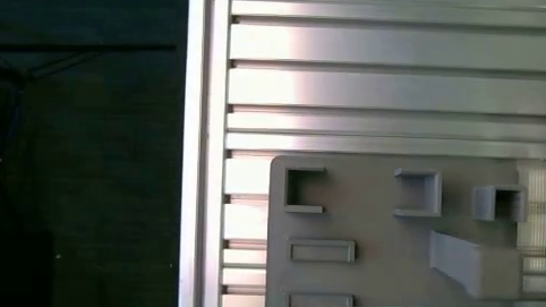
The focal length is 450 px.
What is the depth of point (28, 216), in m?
1.211
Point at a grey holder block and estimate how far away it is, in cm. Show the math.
Position in the image: (489, 271)
Edges: (468, 293), (479, 244)
Span in the image = sqrt((479 - 468)^2 + (293 - 244)^2) = 50 px
Physical span ≈ 2.9 cm
Distance from the camera = focal length * physical span / span in the image = 450 * 2.9 / 50 = 26.1 cm
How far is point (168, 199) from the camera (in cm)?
121.4
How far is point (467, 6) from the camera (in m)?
0.400
